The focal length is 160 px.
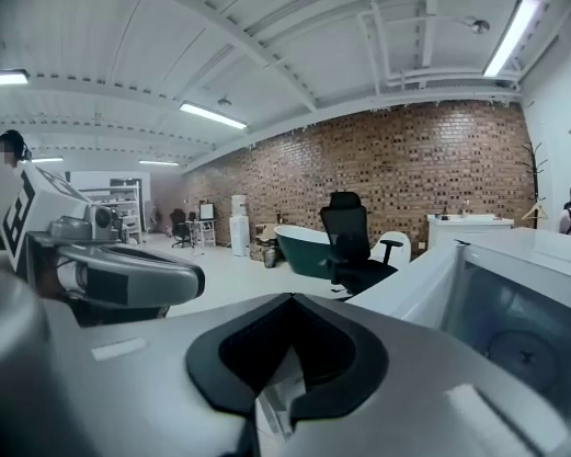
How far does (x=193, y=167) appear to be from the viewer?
4.991 metres

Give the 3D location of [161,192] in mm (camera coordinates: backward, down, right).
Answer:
(-5534, -1319, -4803)

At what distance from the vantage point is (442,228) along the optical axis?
1432mm

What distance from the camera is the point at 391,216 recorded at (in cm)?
209.1

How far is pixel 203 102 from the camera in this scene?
7.422ft

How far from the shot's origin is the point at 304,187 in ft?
9.313

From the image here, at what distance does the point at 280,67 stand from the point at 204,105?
63.14 inches

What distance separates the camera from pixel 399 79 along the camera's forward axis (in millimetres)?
1352

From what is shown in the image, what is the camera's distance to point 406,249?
69.61 inches

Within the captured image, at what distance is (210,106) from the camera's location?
95.84 inches

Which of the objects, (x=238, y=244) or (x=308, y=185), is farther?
(x=238, y=244)

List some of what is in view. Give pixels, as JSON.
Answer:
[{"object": "open door", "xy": [418, 285]}]

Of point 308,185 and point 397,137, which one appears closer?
point 397,137

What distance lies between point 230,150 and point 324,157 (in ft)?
8.310

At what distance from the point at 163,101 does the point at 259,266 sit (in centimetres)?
323.4

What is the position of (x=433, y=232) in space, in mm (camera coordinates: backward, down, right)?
(-1623, 85, 1832)

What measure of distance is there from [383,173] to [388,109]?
3.323ft

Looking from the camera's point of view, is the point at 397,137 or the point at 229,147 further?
the point at 229,147
